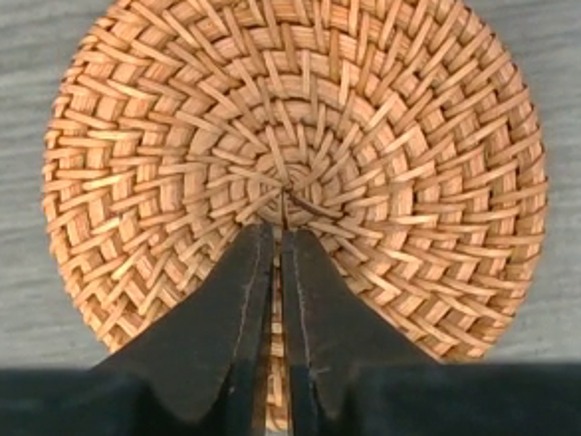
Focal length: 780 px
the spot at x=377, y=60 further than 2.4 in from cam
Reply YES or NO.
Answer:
YES.
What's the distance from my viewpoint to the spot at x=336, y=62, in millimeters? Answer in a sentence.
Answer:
Seen from the camera, the spot at x=336, y=62 lies at a depth of 145 mm.
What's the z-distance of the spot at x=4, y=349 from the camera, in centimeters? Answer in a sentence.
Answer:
In this image, the depth of the spot at x=4, y=349 is roughly 16.8 cm.
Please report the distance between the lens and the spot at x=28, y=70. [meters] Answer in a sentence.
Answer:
Measured from the camera, the spot at x=28, y=70 is 0.154 m away.
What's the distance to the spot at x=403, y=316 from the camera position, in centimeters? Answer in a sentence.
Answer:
Along the camera's viewing axis, the spot at x=403, y=316 is 15.4 cm out.
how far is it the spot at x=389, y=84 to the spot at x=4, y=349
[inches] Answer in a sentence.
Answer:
The straight-line distance between the spot at x=389, y=84 and the spot at x=4, y=349 is 3.9 in.
